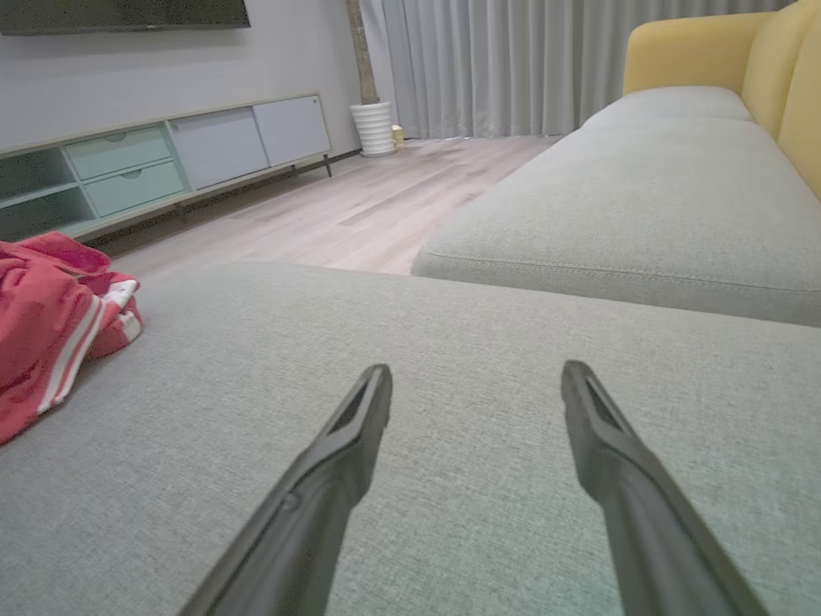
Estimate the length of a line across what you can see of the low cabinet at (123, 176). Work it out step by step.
Actual size ≈ 38.4 cm
Edge pixels: (113, 127), (133, 222)
Size in pixels = √((133 - 113)² + (222 - 127)²) = 97 px
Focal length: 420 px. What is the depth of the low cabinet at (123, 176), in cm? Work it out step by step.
Distance = focal length · actual size / size in pixels = 420 · 38.4 / 97 = 166.3 cm
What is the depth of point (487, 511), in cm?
17.8
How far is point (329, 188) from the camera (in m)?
2.53
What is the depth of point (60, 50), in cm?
172.7
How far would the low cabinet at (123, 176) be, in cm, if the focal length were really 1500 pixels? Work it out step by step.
Distance = focal length · actual size / size in pixels = 1500 · 38.4 / 97 = 593.8 cm
